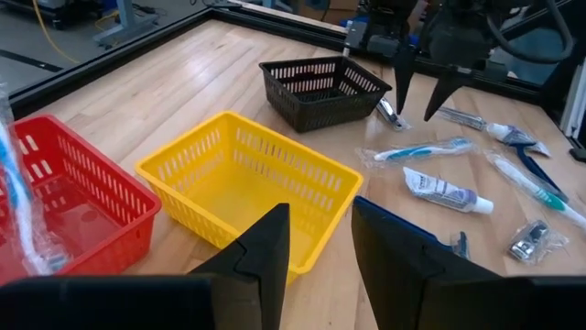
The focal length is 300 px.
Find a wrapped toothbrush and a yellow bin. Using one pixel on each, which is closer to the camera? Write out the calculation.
Wrapped toothbrush: at (23, 211), depth ≈ 19.8 cm
Yellow bin: at (248, 184), depth ≈ 30.2 cm
Comparison: 19.8 < 30.2
Closer: wrapped toothbrush
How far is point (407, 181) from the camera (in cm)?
33.8
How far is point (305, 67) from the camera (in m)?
0.44
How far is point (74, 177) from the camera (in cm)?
26.2
